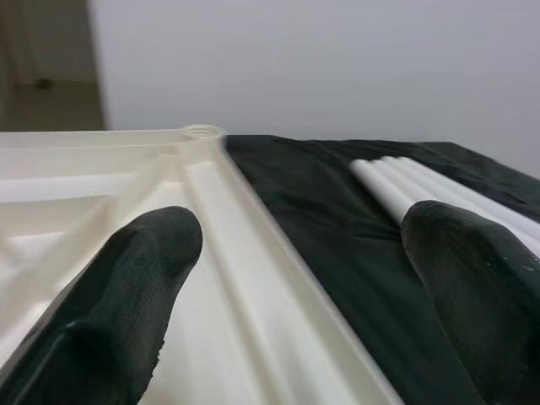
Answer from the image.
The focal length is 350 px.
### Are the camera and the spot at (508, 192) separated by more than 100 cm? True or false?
false

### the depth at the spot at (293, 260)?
roughly 26 cm

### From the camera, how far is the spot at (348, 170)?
roughly 50 cm

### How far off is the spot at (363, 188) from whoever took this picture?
roughly 46 cm

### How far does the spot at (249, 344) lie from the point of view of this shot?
roughly 21 cm

